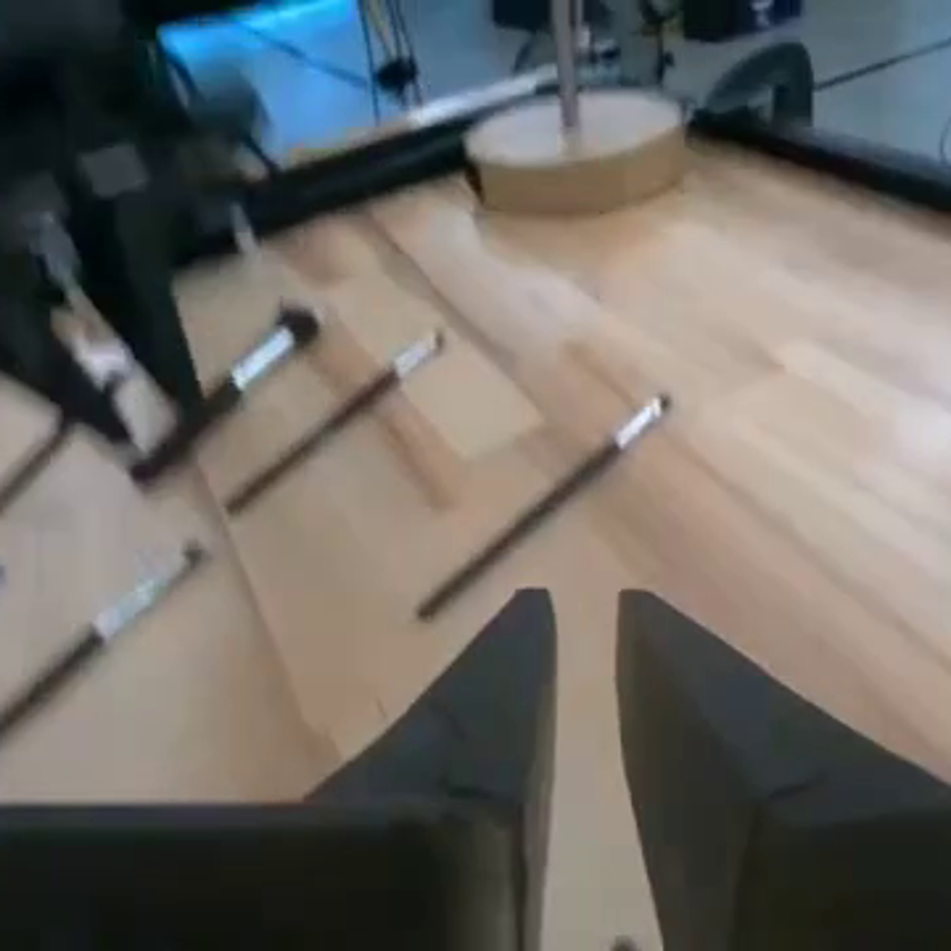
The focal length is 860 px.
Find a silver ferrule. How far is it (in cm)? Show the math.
Location: (125, 611)
Edges: (96, 634), (204, 550)
Size in pixels = √((204 - 96)² + (634 - 550)²) = 137 px
True size ≈ 4.7 cm
Depth = focal length × true size / size in pixels = 860 × 4.7 / 137 = 29.5 cm
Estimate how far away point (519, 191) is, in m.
0.52
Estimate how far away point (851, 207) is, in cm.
47.0
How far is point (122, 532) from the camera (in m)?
0.34
